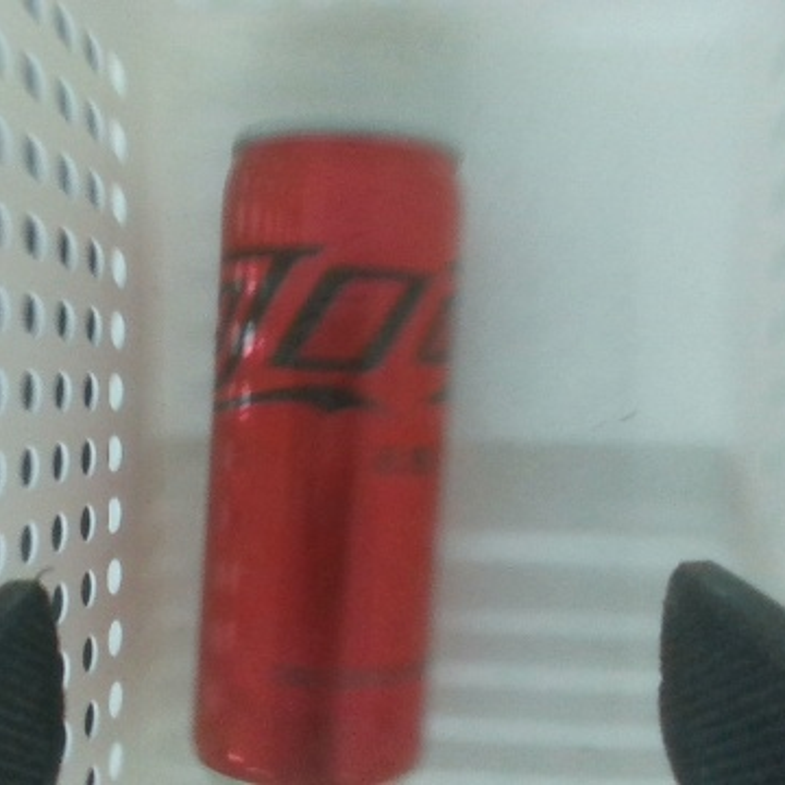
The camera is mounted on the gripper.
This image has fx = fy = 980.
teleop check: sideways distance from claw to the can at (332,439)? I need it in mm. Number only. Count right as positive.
-3
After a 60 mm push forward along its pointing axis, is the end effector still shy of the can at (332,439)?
Yes.
